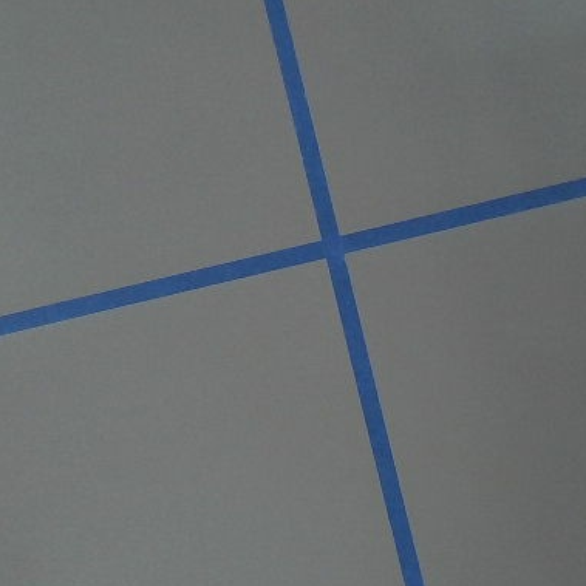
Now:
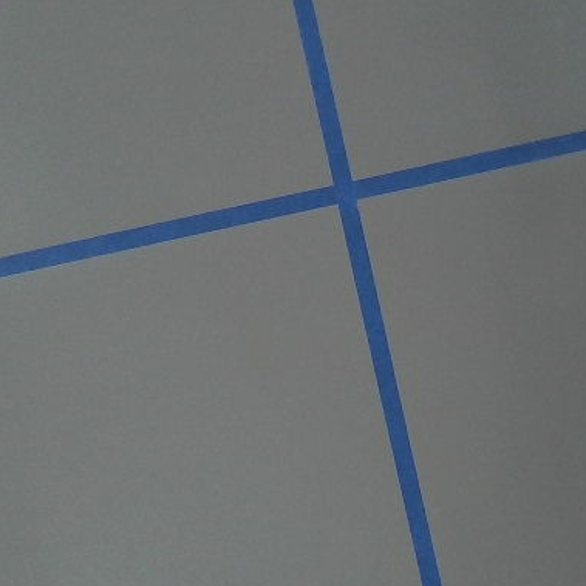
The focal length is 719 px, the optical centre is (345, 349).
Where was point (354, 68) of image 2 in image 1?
[340, 128]
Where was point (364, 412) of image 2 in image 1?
[355, 458]
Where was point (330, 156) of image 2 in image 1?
[318, 213]
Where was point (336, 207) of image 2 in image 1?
[324, 261]
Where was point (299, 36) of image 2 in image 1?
[286, 98]
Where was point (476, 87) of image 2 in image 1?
[458, 143]
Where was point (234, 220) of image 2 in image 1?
[227, 275]
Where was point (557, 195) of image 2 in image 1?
[538, 245]
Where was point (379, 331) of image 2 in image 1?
[369, 379]
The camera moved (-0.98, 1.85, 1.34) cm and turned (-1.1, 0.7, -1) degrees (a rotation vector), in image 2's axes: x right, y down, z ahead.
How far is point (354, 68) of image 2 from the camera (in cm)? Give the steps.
Match in image 1: (340, 128)
Lens distortion: small
With the camera's turn undone = (340, 128) rotated by (1.1, -0.7, 1) degrees = (335, 113)
Disparity in y = 113 − 68 = 45 px
Pixels from centre = 113 − 349 = -236 px
Depth = (focal length × move down − pixels from centre × move ahead) ÷ disparity = (719 × 1.85 − (-236) × 1.34) ÷ 45 = (1330.15 − (-316.24)) ÷ 45 = 1646.39 ÷ 45 = 36.6 cm
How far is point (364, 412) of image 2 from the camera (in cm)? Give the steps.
Match in image 1: (355, 458)
Lens distortion: small
With the camera's turn undone = (355, 458) rotated by (1.1, -0.7, 1) degrees = (344, 444)
Disparity in y = 444 − 412 = 32 px
Pixels from centre = 444 − 349 = 95 px
Depth = (focal length × move down − pixels from centre × move ahead) ÷ disparity = (719 × 1.85 − 95 × 1.34) ÷ 32 = (1330.15 − 127.3) ÷ 32 = 1202.85 ÷ 32 = 37.6 cm
